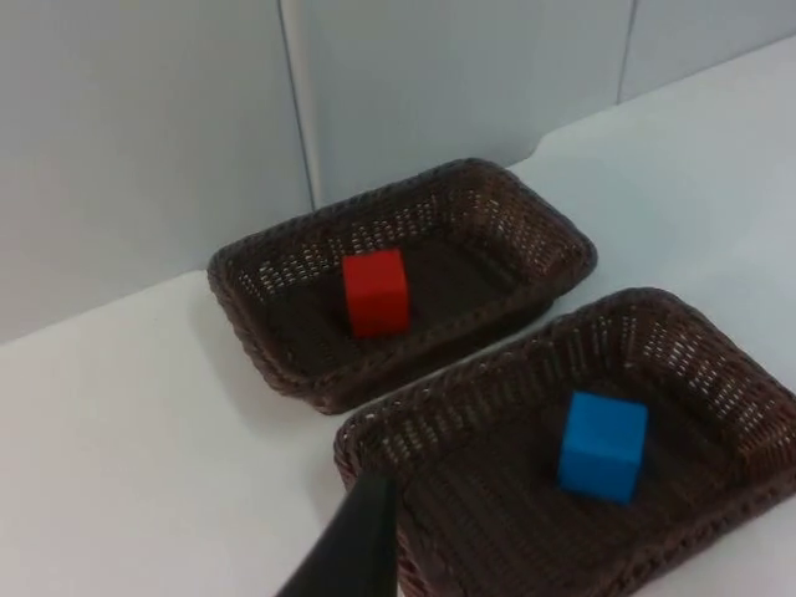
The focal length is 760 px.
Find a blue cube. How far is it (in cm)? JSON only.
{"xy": [606, 428], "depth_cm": 51.0}
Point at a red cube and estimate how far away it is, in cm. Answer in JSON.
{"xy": [377, 289], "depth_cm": 60.8}
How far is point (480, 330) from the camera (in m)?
0.59
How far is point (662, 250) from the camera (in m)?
0.73
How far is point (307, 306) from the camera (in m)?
0.67
